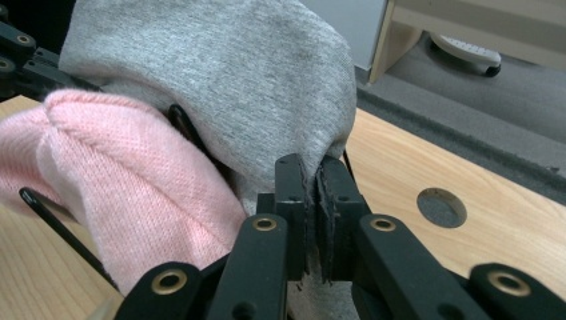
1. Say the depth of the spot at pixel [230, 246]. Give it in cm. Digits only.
11.5
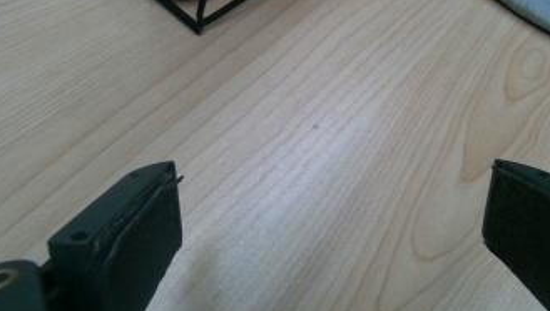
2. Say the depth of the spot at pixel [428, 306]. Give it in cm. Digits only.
13.1
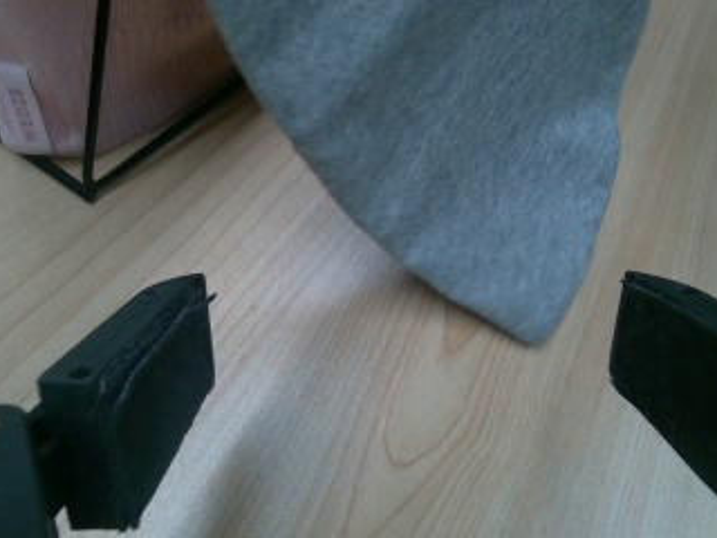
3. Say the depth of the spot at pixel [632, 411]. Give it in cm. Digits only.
16.8
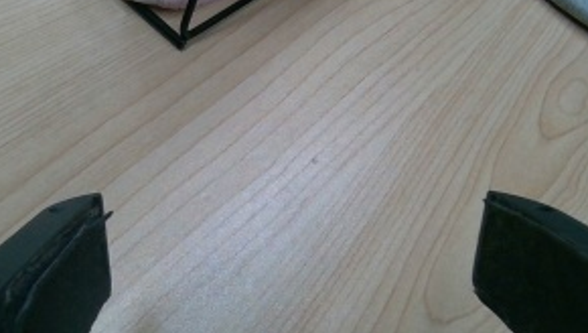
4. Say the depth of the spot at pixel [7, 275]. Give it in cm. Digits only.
5.9
